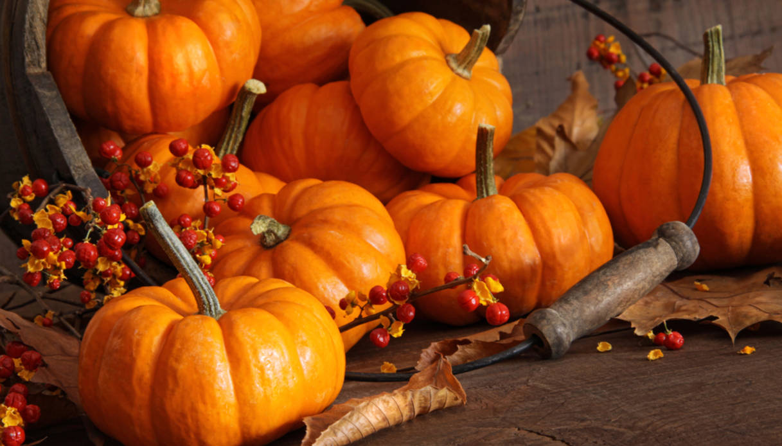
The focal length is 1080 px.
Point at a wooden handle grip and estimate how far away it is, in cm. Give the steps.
Location: (613, 288)
Opposite edges: (527, 335), (693, 234)
Size in the image = √((693 - 527)² + (335 - 234)²) = 194 px
Actual size ≈ 7.7 cm
Depth = focal length · actual size / size in the image = 1080 · 7.7 / 194 = 42.9 cm
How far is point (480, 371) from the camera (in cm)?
41.2
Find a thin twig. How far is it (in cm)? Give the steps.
Location: (425, 292)
Opposite edges: (341, 331), (489, 259)
Size in the image = √((489 - 341)² + (331 - 259)²) = 165 px
Actual size ≈ 6.3 cm
Depth = focal length · actual size / size in the image = 1080 · 6.3 / 165 = 41.2 cm
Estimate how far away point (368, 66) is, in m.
0.525
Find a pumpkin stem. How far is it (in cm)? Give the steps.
Location: (182, 261)
Opposite edges: (144, 204), (218, 317)
Size in the image = √((218 - 144)² + (317 - 204)²) = 135 px
Actual size ≈ 4.5 cm
Depth = focal length · actual size / size in the image = 1080 · 4.5 / 135 = 36.0 cm
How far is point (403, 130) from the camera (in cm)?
52.0
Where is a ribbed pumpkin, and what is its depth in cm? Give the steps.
Location: (507, 232)
Opposite edges: (402, 236), (612, 234)
Size in the image = √((612 - 402)² + (236 - 234)²) = 210 px
Actual size ≈ 9.5 cm
Depth = focal length · actual size / size in the image = 1080 · 9.5 / 210 = 48.9 cm
